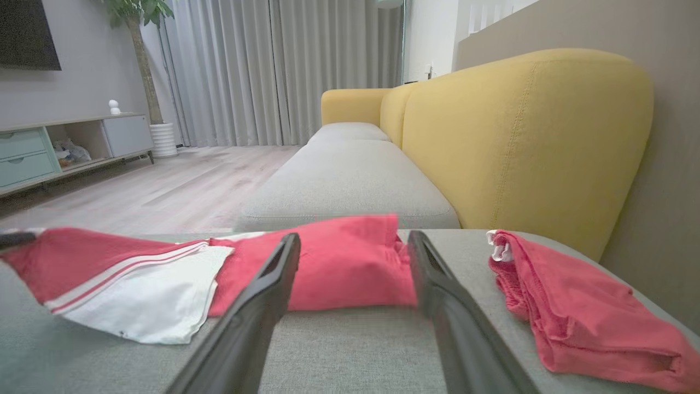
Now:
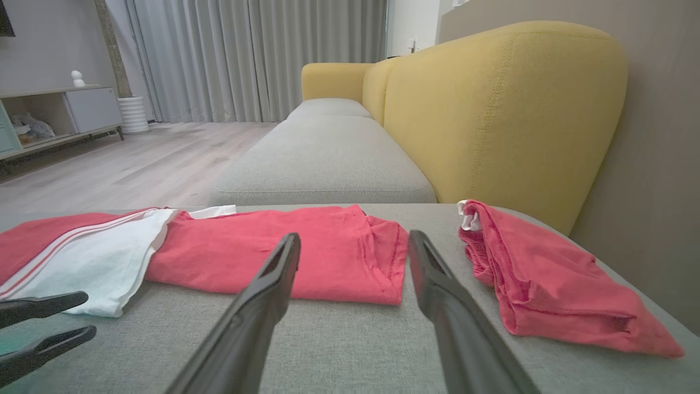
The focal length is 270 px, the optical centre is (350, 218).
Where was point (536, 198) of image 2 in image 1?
[564, 223]
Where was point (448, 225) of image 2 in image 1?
[475, 253]
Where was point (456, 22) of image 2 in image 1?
[474, 48]
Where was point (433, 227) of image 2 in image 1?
[461, 255]
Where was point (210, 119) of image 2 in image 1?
[234, 143]
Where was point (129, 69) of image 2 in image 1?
[161, 98]
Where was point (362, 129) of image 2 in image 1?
[382, 153]
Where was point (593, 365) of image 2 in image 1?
out of view
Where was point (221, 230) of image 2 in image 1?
[256, 259]
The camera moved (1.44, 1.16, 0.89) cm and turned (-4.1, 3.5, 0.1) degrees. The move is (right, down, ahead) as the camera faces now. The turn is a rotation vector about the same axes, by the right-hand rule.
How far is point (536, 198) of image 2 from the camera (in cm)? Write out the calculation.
Match in image 1: (564, 223)
Lens distortion: small
Corrected for the turn = (564, 223) rotated by (4.1, -3.5, -0.1) degrees = (539, 204)
Shift in y = 204 − 198 = 6 px, too small to triangulate
Depth by eye ≈ 57.5 cm
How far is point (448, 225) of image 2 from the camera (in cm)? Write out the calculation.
Match in image 1: (475, 253)
Lens distortion: small
Corrected for the turn = (475, 253) rotated by (4.1, -3.5, -0.1) degrees = (455, 233)
Shift in y = 233 − 225 = 8 px, too small to triangulate
Depth by eye ≈ 38.7 cm
